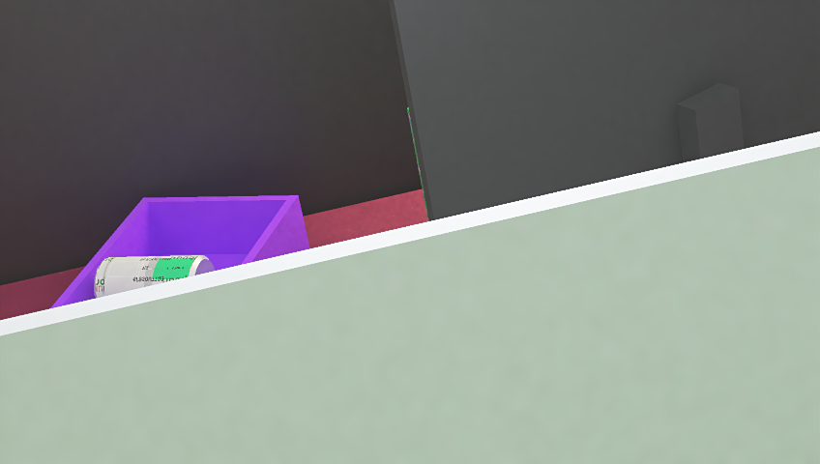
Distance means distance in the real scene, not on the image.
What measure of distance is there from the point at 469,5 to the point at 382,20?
656mm

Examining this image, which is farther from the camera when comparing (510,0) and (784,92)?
(784,92)

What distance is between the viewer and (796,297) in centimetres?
123.1

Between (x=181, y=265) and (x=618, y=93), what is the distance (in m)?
0.574

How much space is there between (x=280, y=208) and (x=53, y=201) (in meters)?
0.292

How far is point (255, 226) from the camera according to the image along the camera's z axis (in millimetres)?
2200

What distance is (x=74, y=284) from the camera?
2071 millimetres

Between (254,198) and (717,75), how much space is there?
2.111 feet

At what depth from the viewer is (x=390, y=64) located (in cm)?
223.5

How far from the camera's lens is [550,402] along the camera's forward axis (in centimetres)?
123.5

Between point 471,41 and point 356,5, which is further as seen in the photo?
point 356,5

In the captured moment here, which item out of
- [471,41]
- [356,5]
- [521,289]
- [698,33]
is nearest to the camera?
[521,289]

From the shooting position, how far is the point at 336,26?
7.228 feet

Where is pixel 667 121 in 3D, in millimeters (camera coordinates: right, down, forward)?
(239, -103, 1739)

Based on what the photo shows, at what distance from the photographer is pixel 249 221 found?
2199 mm

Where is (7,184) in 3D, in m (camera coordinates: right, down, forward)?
(-0.477, -0.057, 2.221)

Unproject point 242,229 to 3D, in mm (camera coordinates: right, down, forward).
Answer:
(-198, -3, 2208)

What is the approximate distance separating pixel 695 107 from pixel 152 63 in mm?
733

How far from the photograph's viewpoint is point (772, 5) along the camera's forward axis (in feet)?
5.822

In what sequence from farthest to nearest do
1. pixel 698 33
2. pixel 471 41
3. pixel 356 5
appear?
1. pixel 356 5
2. pixel 698 33
3. pixel 471 41

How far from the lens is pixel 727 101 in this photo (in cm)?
173.9

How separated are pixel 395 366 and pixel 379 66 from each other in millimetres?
1069
